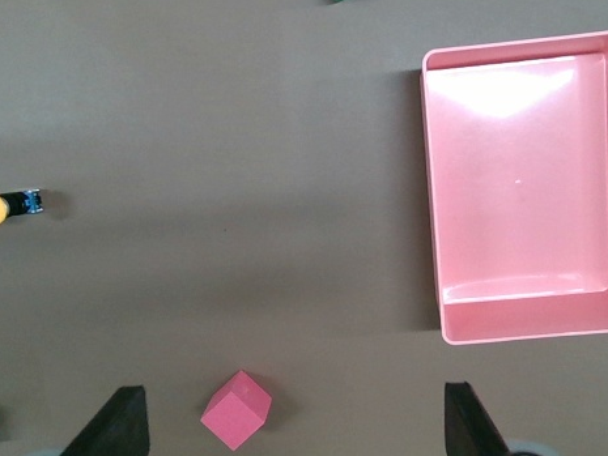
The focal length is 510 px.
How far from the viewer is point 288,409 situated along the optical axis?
2.329 ft

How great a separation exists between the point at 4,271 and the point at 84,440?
0.69 meters

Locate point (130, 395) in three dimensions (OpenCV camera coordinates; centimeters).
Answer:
(-5.0, 4.8, 15.0)

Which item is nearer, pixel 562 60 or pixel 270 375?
pixel 562 60

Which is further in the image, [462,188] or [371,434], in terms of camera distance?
[371,434]

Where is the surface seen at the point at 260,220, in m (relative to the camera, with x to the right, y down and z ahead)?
(-0.055, -0.011, 0.657)

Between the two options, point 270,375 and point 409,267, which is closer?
point 409,267

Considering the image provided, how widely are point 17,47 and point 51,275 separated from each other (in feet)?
0.98

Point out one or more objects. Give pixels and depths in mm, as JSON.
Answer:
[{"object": "button", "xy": [3, 208], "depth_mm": 613}]

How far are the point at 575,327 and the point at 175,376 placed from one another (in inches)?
20.37

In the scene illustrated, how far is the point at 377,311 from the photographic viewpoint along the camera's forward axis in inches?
26.25

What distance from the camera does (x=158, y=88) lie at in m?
0.64

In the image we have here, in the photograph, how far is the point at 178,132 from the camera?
0.65 metres

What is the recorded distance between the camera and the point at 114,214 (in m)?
0.68

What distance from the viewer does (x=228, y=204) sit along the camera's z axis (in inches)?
25.89

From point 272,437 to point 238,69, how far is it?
1.639 ft

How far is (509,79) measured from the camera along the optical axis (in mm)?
587

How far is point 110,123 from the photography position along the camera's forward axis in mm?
651
